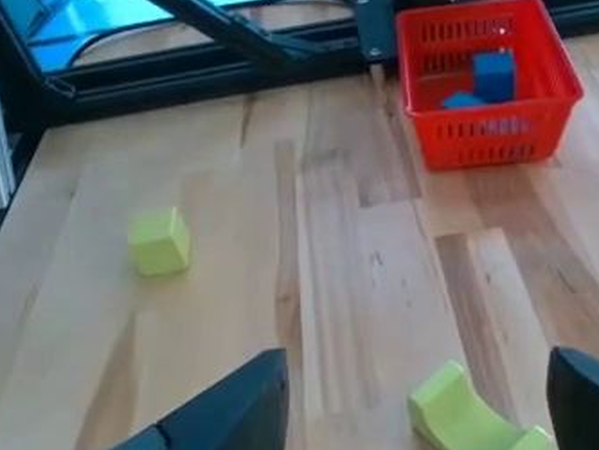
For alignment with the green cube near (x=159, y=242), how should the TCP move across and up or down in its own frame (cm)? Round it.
left: 14cm, down: 5cm
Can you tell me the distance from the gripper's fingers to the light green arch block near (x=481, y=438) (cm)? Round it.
~18cm
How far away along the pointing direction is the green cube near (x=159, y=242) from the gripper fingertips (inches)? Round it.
~10in
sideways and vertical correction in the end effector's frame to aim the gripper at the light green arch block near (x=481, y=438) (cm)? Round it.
right: 4cm, down: 11cm
